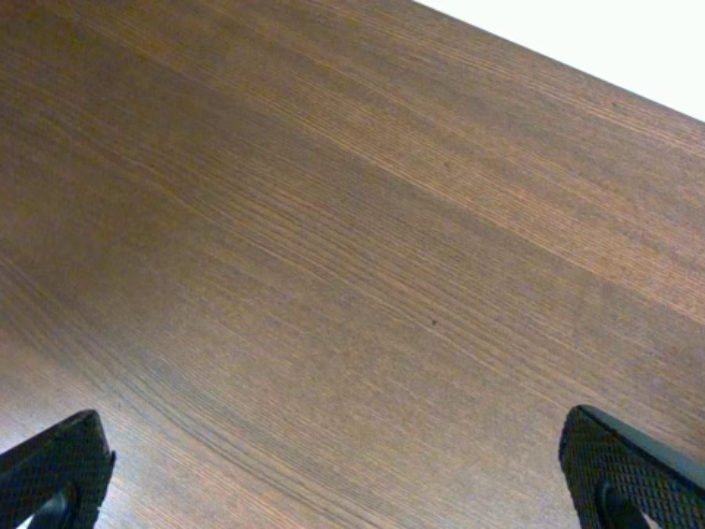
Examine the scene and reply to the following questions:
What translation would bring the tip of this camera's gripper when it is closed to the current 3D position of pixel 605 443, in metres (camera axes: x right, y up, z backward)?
(0.047, 0.003, 0.013)

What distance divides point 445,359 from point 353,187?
0.522 feet

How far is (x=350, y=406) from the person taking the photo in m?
0.38

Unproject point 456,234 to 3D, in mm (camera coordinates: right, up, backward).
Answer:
(84, 24, -390)

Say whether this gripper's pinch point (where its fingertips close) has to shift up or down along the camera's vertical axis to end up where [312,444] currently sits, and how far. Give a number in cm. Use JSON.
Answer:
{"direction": "down", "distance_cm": 10.8}

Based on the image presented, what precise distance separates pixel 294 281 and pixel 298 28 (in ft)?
0.75

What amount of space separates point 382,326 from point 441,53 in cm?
24.0

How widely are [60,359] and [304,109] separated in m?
0.30

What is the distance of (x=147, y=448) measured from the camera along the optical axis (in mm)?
385

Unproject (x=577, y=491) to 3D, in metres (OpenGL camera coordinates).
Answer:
(0.043, -0.044, -0.092)

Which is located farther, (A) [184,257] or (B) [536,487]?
(A) [184,257]

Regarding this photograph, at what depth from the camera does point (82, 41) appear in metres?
0.44

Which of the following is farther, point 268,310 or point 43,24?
point 43,24

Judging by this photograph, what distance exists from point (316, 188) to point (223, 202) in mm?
81

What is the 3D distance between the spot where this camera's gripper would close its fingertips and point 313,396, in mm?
295

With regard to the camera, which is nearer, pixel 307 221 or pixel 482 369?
pixel 482 369

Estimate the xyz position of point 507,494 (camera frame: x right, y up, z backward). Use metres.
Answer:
(0.116, -0.173, -0.359)

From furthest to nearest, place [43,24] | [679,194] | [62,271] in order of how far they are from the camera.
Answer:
1. [43,24]
2. [62,271]
3. [679,194]

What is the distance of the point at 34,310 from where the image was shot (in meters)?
0.41

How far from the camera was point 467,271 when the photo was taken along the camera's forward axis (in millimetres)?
385

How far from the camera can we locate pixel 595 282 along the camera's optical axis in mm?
375

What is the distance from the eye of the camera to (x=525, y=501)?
0.36m

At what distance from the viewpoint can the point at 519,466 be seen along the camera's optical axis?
0.36 meters

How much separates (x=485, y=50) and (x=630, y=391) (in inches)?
11.77

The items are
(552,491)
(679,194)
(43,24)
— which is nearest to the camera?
(552,491)

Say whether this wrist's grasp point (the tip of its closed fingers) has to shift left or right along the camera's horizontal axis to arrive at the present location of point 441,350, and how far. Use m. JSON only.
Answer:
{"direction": "right", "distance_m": 0.073}

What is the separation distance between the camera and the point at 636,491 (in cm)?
7.5
